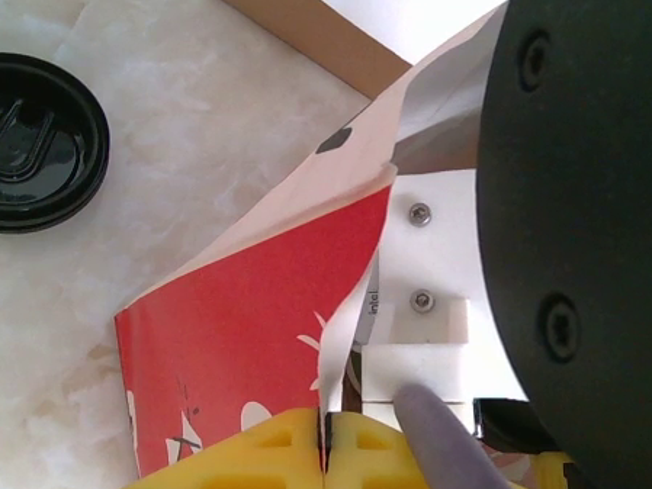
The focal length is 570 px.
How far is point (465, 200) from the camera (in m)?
0.130
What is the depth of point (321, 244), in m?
0.102
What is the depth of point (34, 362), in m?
0.289
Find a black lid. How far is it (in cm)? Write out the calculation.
Pixel: (3, 131)
Endpoints: (5, 54), (5, 231)
Size in the image = 231 - 54 = 177 px
True size: about 9.0 cm
Distance from the camera = focal length * true size / size in the image = 570 * 9.0 / 177 = 29.0 cm
